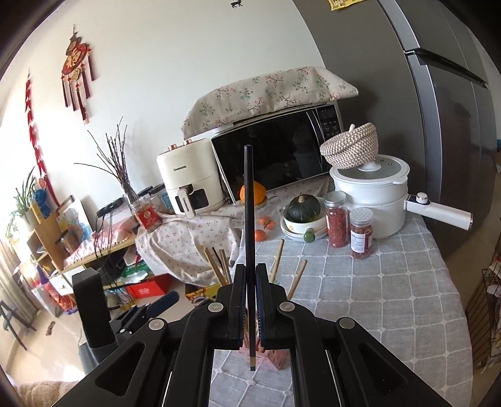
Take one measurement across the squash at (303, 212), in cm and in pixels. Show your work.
True size ≈ 8.5 cm
Endpoints: (303, 194), (303, 223)
Size in pixels = 223 - 194 = 29 px
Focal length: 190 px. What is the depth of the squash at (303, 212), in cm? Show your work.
Distance from the camera = focal length * true size / size in pixels = 190 * 8.5 / 29 = 55.7 cm
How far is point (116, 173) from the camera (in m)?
0.84
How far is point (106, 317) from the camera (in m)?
0.11
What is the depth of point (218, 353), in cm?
33.2
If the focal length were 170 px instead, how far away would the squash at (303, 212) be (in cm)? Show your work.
Distance from the camera = focal length * true size / size in pixels = 170 * 8.5 / 29 = 49.8 cm
